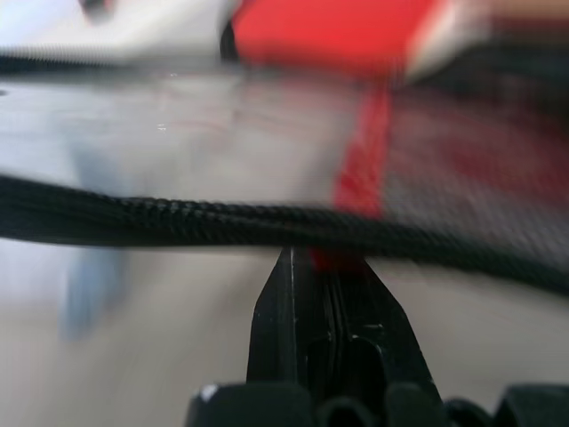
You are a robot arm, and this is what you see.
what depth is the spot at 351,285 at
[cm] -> 7.1 cm
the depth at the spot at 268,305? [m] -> 0.067 m
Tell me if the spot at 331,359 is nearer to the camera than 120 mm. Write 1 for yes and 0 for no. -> 1
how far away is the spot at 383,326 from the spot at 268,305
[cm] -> 2.1 cm
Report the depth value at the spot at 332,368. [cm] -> 6.2 cm
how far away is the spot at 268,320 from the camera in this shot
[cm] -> 6.4 cm
